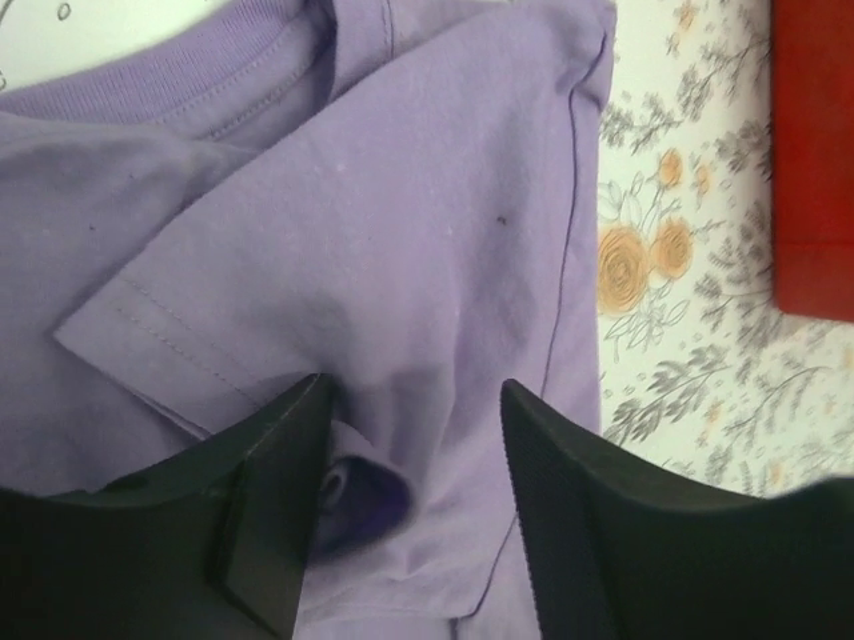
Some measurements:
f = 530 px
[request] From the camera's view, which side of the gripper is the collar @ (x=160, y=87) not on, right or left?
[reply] right
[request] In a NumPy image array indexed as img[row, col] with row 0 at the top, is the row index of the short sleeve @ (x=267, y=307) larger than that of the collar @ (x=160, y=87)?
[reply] yes
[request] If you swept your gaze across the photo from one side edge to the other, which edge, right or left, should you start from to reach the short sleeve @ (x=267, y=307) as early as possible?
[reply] left
